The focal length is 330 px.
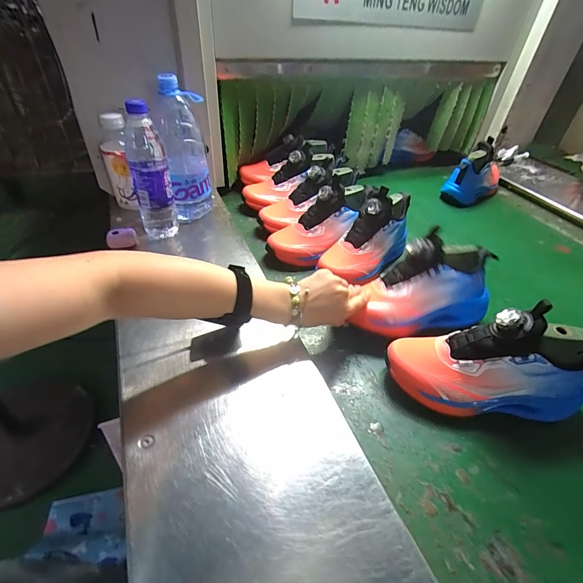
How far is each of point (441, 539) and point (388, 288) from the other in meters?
0.31

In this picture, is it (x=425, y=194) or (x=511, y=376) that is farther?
(x=425, y=194)

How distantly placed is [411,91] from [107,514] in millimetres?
1404

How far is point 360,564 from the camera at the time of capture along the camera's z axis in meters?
0.29

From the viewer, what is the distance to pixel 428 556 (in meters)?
0.32

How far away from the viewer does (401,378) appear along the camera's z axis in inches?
17.20

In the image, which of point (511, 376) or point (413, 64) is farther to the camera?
point (413, 64)

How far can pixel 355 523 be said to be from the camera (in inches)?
12.18

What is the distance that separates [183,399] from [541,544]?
0.40 meters

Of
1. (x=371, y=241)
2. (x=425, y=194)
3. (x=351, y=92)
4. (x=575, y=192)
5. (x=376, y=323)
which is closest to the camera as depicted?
(x=376, y=323)

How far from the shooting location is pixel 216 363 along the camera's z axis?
43.8cm

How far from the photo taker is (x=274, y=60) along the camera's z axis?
2.307ft

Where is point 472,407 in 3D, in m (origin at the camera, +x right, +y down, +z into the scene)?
(0.227, 0.145, 0.420)

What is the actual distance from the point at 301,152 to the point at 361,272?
0.34m

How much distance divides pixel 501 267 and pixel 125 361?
70.2 cm

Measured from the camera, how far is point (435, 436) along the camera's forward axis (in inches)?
16.07

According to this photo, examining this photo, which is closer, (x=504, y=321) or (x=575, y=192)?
(x=504, y=321)

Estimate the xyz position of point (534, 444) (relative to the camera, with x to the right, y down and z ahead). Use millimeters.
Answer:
(293, 185, 403)

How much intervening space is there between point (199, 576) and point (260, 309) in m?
0.26

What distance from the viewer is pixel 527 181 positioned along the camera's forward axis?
0.95m

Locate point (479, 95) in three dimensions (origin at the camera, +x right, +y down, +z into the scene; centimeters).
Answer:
(52.5, -54.7, 93.5)

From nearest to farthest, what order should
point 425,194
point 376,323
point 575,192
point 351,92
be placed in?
point 376,323 < point 351,92 < point 425,194 < point 575,192

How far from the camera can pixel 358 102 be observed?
82.6 cm
